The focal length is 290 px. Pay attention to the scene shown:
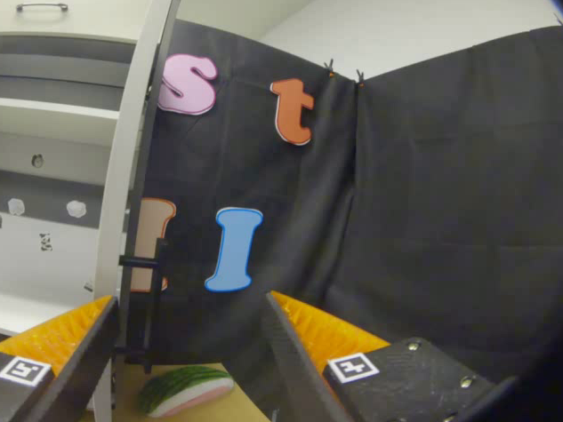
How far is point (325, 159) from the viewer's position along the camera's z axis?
996mm

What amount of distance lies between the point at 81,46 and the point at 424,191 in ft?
3.329

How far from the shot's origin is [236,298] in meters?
0.881

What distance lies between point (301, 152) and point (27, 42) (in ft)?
2.822

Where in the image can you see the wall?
[463, 210]

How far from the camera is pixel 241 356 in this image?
932mm

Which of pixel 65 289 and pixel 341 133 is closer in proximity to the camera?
pixel 65 289

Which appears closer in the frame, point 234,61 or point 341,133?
point 234,61

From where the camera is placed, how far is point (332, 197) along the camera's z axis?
0.998 m

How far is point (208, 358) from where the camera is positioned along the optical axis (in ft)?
2.854

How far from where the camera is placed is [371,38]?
115.7 centimetres

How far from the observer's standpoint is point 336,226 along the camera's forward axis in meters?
1.026

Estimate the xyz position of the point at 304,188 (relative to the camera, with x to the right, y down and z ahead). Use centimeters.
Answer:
(8.0, -8.3, 96.4)

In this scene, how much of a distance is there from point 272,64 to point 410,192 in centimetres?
68.4

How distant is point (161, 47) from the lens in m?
0.369

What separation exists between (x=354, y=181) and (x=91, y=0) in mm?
1027

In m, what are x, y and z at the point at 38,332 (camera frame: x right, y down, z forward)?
(-0.095, 0.065, 0.078)

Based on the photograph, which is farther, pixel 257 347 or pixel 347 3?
pixel 347 3
